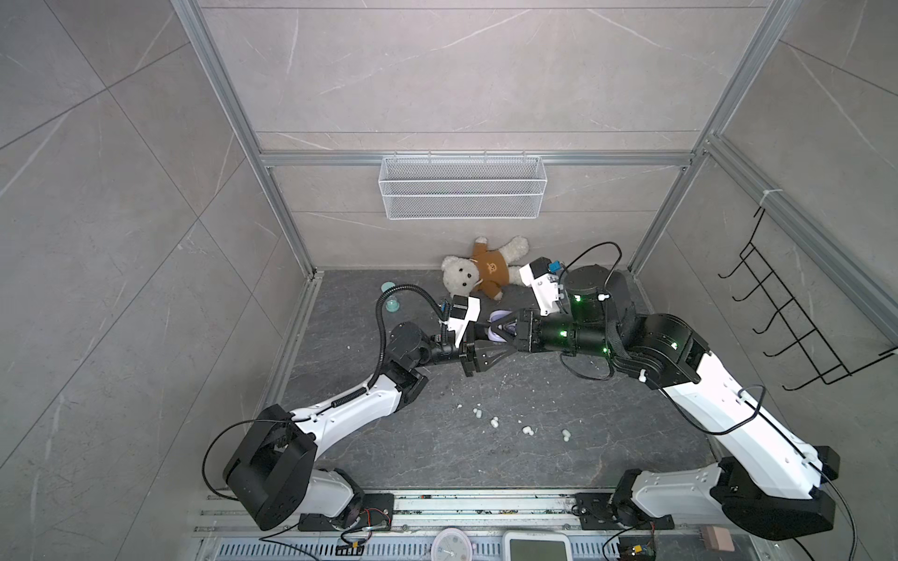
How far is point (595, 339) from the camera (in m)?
0.453
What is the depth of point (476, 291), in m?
1.145
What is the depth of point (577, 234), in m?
1.150
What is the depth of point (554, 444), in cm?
84.7
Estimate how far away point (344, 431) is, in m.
0.508
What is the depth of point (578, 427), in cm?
87.9
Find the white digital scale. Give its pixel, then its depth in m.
(539, 545), 0.681 m
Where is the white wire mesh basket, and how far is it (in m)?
(405, 185), 0.919 m
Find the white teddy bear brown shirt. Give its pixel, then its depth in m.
(461, 276), 1.089 m
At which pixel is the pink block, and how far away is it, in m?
(717, 537), 0.701 m
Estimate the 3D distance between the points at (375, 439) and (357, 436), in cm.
4.7
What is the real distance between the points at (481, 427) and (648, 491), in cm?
38.6
